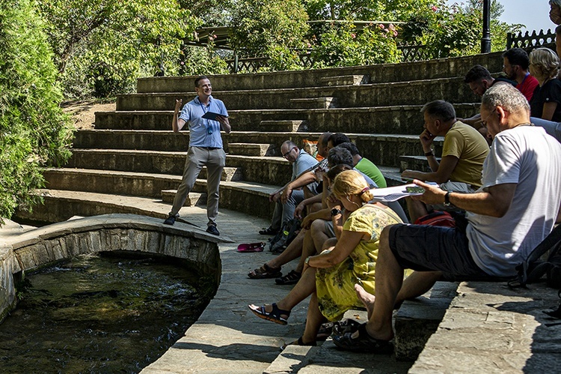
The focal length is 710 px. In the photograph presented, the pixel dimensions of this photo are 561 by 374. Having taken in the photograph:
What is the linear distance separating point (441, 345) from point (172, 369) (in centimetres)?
220

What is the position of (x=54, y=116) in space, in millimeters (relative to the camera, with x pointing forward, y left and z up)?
(12383, 3957, 1234)

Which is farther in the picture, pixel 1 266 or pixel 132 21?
pixel 132 21

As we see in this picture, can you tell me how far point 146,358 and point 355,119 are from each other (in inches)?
252

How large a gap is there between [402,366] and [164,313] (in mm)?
4422

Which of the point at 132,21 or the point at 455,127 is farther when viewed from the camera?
the point at 132,21

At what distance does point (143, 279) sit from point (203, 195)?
111 inches

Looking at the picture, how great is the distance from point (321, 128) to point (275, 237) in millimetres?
4496

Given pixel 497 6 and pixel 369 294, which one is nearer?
pixel 369 294

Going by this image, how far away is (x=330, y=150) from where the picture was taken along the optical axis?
5879 mm

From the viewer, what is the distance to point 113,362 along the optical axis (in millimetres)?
6176

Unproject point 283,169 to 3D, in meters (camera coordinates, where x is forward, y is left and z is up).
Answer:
(11.16, -0.04, 0.27)

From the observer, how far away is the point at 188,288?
28.7 feet

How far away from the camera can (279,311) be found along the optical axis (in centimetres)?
490

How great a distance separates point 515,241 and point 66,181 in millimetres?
11669

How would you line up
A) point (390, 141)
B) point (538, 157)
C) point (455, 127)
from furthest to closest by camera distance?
point (390, 141)
point (455, 127)
point (538, 157)

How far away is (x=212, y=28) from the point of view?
2236 cm

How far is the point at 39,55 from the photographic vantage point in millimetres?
11781

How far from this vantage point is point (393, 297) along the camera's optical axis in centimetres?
373

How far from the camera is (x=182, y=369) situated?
4422 mm

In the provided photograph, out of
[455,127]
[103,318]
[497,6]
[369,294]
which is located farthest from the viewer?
[497,6]

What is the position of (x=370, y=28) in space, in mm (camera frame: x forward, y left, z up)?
(17562, -2243, 3928)

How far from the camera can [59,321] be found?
24.4ft
